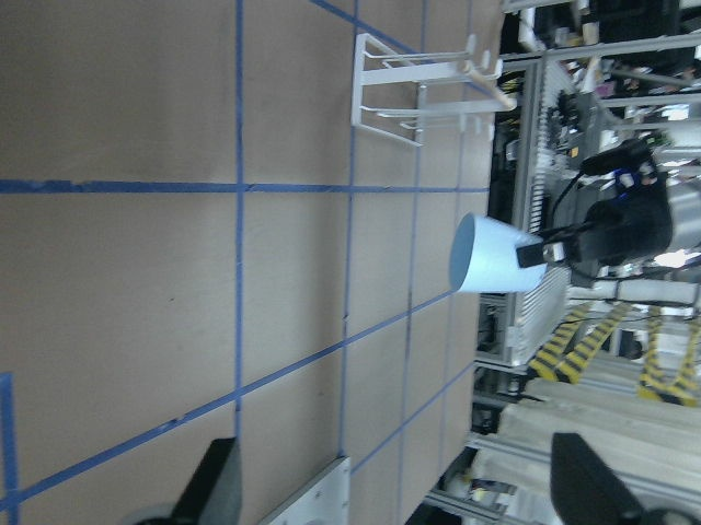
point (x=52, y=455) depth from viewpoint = 18.3 inches.
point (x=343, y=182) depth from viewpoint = 31.6 inches.
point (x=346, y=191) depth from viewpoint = 31.9 inches.
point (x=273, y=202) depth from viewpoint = 26.4 inches.
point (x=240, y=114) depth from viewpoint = 23.7 inches.
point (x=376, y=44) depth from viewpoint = 31.3 inches.
